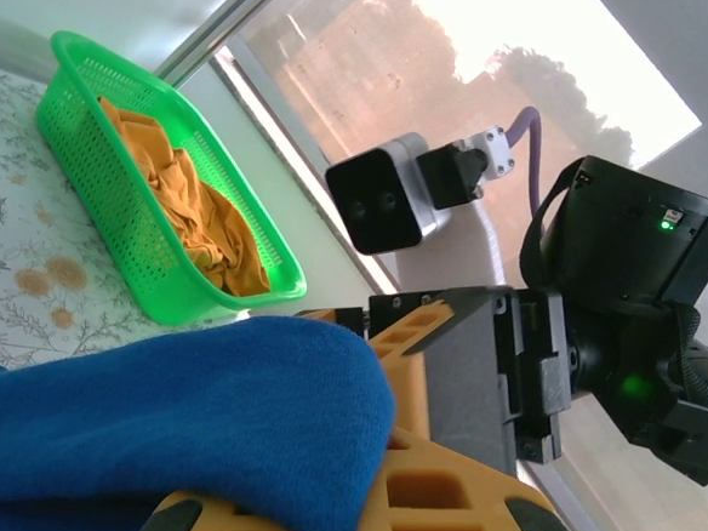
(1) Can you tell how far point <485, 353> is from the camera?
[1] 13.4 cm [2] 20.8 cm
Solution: 1
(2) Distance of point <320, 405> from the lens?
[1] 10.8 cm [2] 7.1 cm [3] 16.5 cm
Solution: 2
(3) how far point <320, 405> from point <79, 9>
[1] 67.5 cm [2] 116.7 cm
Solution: 1
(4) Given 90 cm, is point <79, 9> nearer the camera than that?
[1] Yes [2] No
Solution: 1
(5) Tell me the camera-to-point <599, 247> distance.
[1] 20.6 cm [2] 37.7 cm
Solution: 1
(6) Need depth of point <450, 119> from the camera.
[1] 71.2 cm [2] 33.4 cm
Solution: 1
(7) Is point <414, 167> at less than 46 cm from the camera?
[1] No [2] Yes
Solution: 2
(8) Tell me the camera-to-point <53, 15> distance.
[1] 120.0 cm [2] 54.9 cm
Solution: 2
